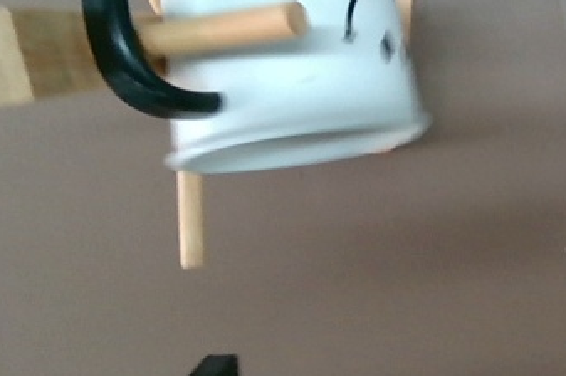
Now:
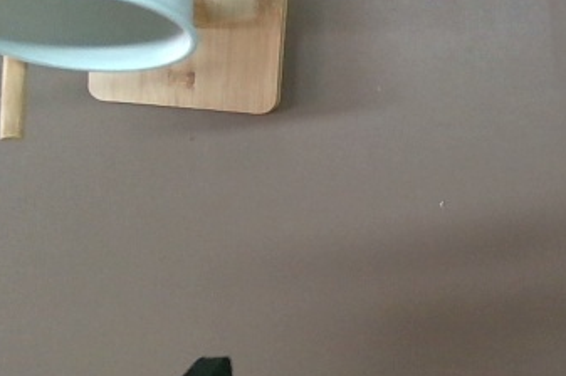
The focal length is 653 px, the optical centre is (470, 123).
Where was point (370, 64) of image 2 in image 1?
[499, 100]
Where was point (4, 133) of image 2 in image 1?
[186, 260]
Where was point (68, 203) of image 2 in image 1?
[166, 236]
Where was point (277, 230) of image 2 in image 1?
[391, 272]
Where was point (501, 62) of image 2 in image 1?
out of view
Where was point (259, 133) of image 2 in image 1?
[375, 169]
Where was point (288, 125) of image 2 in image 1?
[406, 162]
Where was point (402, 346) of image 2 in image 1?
out of view
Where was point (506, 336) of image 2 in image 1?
out of view
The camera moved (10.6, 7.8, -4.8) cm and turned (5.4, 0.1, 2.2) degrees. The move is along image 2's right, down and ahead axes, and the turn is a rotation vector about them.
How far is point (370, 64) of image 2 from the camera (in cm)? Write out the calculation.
In image 1: (499, 100)
Lens distortion: small
With the camera's turn undone = (499, 100) rotated by (-5.4, -0.1, -2.2) degrees = (498, 161)
Parallax in x = 498 − 370 = 128 px
Pixels from centre = 498 − 470 = 28 px
Depth = (focal length × move right − pixels from centre × move ahead) ÷ parallax = (653 × 10.6 − 28 × (-4.8)) ÷ 128 = (6921.8 − (-134.4)) ÷ 128 = 7056.2 ÷ 128 = 55.1 cm
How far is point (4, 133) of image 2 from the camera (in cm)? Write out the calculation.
In image 1: (186, 260)
Lens distortion: too large to triangulate
Depth by eye ≈ 30.4 cm
